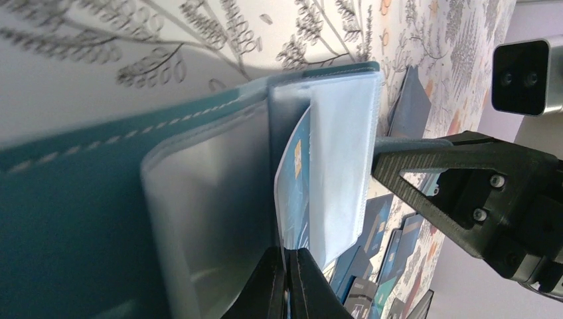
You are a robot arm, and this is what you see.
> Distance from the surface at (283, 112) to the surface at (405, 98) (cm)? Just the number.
13.5
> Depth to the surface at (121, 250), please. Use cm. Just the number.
6.9
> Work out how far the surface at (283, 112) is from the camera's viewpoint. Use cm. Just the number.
10.2
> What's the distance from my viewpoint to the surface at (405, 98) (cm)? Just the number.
20.2
